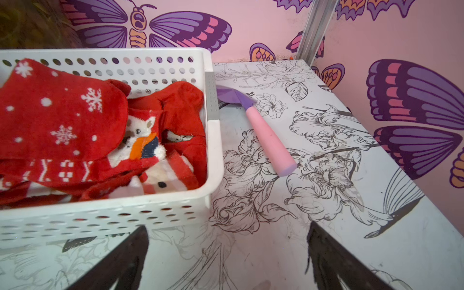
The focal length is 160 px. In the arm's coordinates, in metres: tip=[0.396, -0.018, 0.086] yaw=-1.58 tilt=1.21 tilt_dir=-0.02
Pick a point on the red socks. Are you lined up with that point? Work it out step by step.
Red socks: pixel (57, 120)
Going straight down, the gripper lands at: (226, 260)
Offset right in the picture ≈ -0.146 m
Offset up in the picture ≈ 0.078 m
Picture right, in the arm's axes = (cos(yaw), sin(yaw)) = (cos(-1.58), sin(-1.58)) = (-0.009, -1.000)
Picture up, in the arm's axes = (-sin(yaw), cos(yaw)) = (1.000, -0.009)
Move = offset right * picture right + offset up * picture up = -0.146 * (-0.009, -1.000) + 0.078 * (1.000, -0.009) = (0.079, 0.145) m
New position = tip + move = (0.396, -0.018) + (0.079, 0.145) = (0.475, 0.127) m
Distance to move = sqrt(0.079^2 + 0.145^2) = 0.165 m
Lined up (within 0.02 m)? 0.165 >= 0.02, so no
